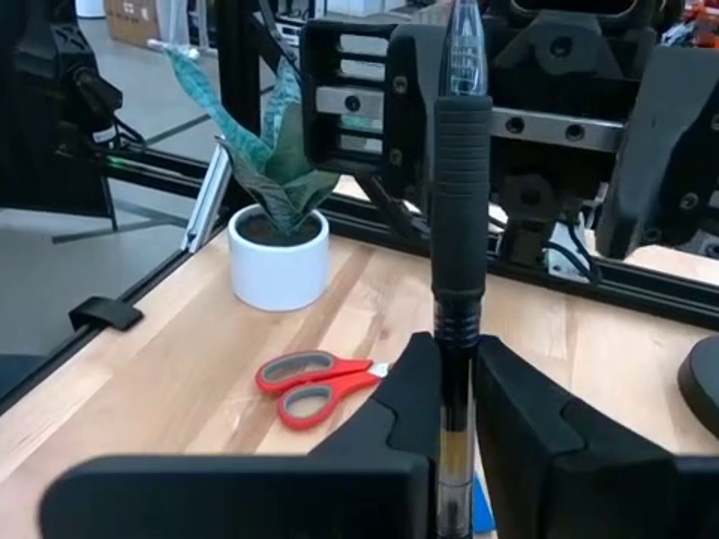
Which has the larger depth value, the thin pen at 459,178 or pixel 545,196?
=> pixel 545,196
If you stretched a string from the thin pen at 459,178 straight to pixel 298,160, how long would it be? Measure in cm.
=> 33.0
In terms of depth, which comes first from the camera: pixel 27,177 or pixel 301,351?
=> pixel 301,351
